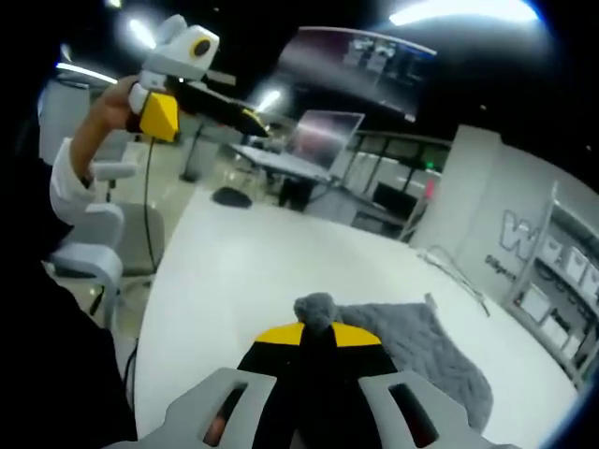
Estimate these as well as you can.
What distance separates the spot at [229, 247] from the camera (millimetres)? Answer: About 277 millimetres.
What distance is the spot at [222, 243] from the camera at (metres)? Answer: About 0.277 metres.
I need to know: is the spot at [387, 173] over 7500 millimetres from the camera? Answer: No.
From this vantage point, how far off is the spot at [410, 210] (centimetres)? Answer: About 308.4 centimetres.
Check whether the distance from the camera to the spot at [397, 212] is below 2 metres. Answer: No.
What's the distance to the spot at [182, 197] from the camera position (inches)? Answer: About 86.3 inches.
